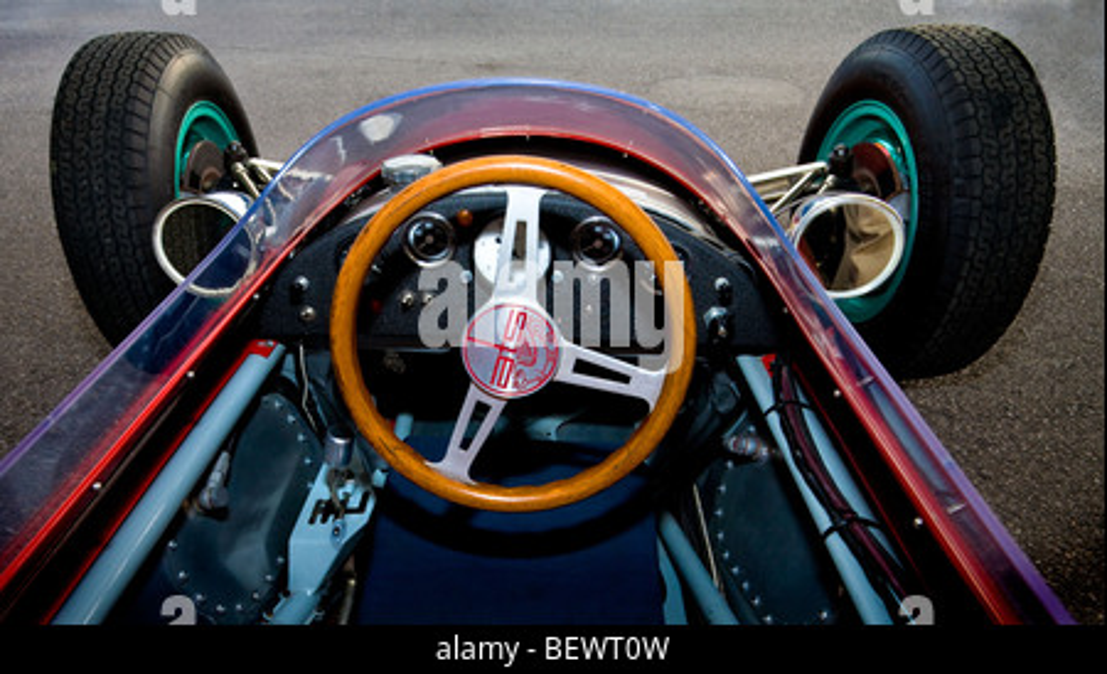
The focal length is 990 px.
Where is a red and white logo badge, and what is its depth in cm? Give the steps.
Pixel: (510, 350)
Opposite edges: (463, 348), (557, 352)
Apparent size = sqrt((557 - 463)**2 + (352 - 348)**2) = 94 px
Real size ~ 10.0 cm
Depth = focal length * real size / apparent size = 990 * 10.0 / 94 = 105.3 cm
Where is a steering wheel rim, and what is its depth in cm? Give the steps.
Pixel: (527, 178)
Opposite edges: (348, 254), (677, 409)
Apparent size = sqrt((677 - 348)**2 + (409 - 254)**2) = 364 px
Real size ~ 38.0 cm
Depth = focal length * real size / apparent size = 990 * 38.0 / 364 = 103.4 cm
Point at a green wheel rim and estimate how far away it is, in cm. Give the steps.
Pixel: (904, 158)
Opposite edges: (874, 102), (884, 308)
Apparent size = sqrt((884 - 874)**2 + (308 - 102)**2) = 206 px
Real size ~ 38.0 cm
Depth = focal length * real size / apparent size = 990 * 38.0 / 206 = 182.6 cm
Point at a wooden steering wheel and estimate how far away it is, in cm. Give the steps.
Pixel: (517, 335)
Opposite edges: (503, 158), (532, 510)
Apparent size = sqrt((532 - 503)**2 + (510 - 158)**2) = 353 px
Real size ~ 37.5 cm
Depth = focal length * real size / apparent size = 990 * 37.5 / 353 = 105.2 cm
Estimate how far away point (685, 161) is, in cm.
135.1
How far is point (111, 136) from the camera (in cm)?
159.5
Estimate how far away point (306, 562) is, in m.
1.27
